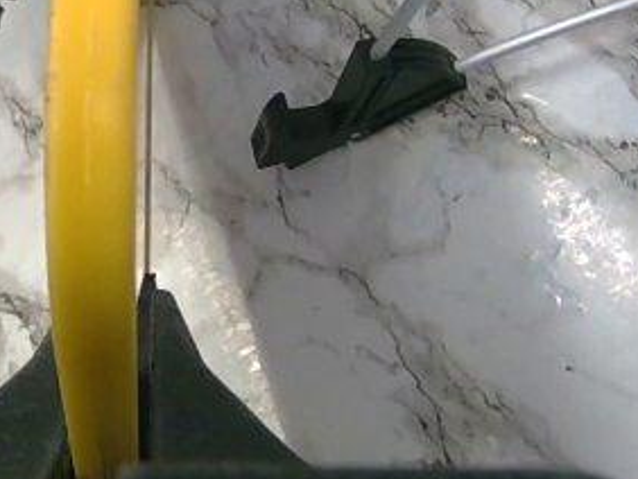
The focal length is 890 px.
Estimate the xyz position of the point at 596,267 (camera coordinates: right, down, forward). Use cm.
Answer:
(8.2, 0.8, 28.5)

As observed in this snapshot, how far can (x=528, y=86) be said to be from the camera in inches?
12.05

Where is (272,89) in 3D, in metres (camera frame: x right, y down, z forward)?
(-0.018, -0.058, 0.342)

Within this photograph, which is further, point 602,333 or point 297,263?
point 297,263

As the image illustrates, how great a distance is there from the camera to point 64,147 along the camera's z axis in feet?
0.20

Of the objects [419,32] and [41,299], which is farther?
[41,299]

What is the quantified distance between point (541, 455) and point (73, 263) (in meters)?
0.23

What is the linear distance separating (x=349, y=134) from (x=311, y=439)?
10.4 cm

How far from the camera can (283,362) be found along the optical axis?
12.26 inches

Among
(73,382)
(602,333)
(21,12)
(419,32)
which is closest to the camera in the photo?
(73,382)

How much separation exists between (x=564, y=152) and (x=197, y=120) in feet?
0.45

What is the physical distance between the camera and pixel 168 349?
113 millimetres

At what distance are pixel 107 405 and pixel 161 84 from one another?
0.30 meters

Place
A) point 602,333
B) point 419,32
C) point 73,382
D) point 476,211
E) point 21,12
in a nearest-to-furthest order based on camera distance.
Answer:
point 73,382 < point 602,333 < point 476,211 < point 419,32 < point 21,12

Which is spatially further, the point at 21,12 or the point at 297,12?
the point at 21,12

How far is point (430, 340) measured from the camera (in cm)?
29.6

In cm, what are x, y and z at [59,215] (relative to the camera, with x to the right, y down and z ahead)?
(-1.9, -0.2, 6.4)

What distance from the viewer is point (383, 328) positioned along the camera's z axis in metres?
0.30

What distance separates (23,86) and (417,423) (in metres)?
0.23

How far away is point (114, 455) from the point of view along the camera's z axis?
0.08 meters

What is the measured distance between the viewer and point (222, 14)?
0.36m

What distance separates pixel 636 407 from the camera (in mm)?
272

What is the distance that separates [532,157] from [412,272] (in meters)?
0.05
